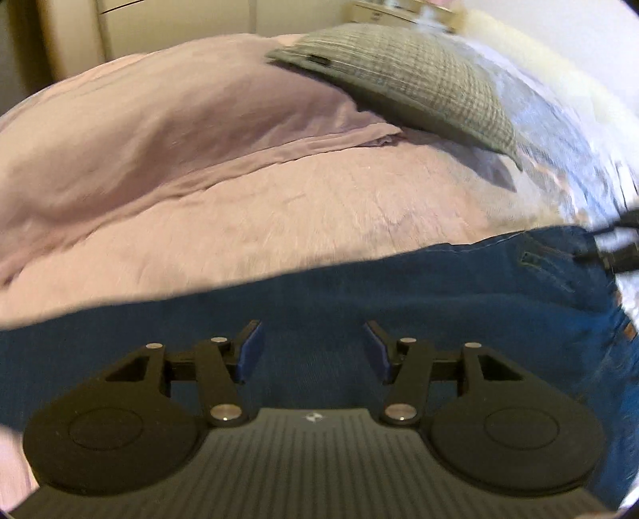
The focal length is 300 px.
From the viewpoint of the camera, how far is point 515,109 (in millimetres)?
550

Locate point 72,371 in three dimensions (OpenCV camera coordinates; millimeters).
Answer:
(-210, 96, 182)

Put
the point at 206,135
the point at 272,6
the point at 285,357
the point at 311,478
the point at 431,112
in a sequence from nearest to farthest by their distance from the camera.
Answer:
the point at 311,478 → the point at 285,357 → the point at 206,135 → the point at 431,112 → the point at 272,6

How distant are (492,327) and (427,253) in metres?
0.099

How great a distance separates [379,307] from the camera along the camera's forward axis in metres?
0.242

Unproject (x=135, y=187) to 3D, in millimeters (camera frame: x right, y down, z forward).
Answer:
(-203, -83, 291)

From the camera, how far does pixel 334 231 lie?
302mm

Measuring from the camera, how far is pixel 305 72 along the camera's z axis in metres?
0.357

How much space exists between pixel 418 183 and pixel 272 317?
25.0cm

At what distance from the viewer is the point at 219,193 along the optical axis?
0.322m

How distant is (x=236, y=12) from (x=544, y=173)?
1.660 m

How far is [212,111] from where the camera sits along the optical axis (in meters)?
0.311

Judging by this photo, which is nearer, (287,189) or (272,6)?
(287,189)

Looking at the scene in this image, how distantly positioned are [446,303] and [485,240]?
0.130m

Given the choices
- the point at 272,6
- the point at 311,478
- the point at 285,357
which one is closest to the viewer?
the point at 311,478

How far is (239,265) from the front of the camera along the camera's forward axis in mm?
273

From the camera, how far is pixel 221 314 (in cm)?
23.2

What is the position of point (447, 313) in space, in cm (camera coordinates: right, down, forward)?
(11.4, 4.6, 24.0)

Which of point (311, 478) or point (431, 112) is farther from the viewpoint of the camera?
point (431, 112)

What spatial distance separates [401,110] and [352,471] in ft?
1.451

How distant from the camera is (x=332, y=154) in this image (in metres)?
0.370

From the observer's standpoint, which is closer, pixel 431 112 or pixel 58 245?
pixel 58 245

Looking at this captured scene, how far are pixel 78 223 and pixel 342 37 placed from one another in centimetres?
42.6
